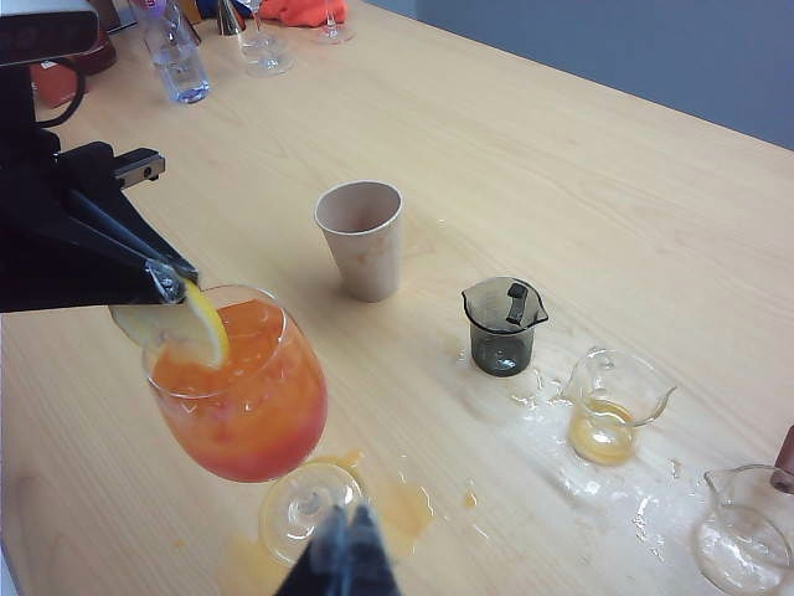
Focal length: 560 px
Could you tell me how long the paper cup is in the real world?
Somewhere around 0.108 m.

The paper cup: how wide?
roughly 0.064 m

Depth of the paper cup from the viewer?
Looks like 0.513 m.

Checking: how far is the lemon slice from my camera right now?
I'd say 0.249 m.

